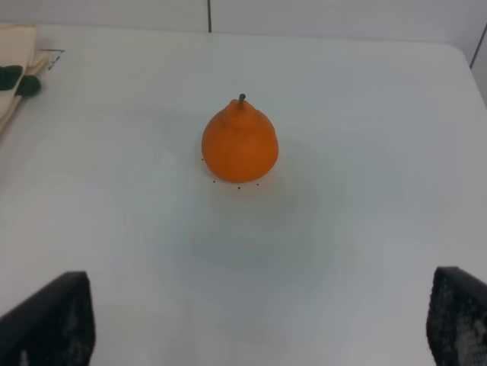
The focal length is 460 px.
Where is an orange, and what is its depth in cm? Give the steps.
Position in the image: (240, 146)
Edge pixels: (209, 171), (269, 120)
Apparent span = sqrt((269 - 209)^2 + (171 - 120)^2) = 79 px
Real span: about 7.9 cm
Distance from the camera = focal length * real span / apparent span = 460 * 7.9 / 79 = 46.0 cm
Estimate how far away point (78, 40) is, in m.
0.67
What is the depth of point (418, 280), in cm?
40.4
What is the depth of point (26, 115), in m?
0.56
